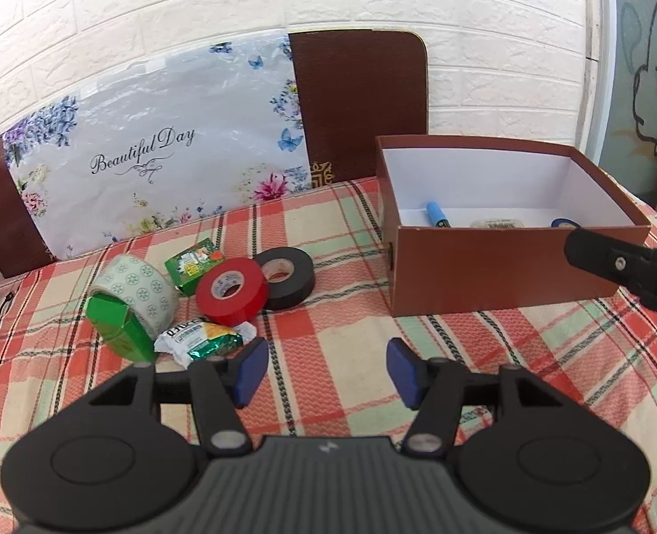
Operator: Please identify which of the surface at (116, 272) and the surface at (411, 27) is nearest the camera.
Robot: surface at (116, 272)
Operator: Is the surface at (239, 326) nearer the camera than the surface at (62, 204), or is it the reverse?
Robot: surface at (239, 326)
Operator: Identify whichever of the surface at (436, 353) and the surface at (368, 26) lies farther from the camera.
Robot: surface at (368, 26)
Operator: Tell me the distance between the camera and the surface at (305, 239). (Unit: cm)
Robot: 39.5
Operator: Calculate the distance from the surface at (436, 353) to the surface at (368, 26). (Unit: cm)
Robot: 44.1
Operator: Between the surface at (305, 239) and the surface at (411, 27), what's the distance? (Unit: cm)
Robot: 36.8
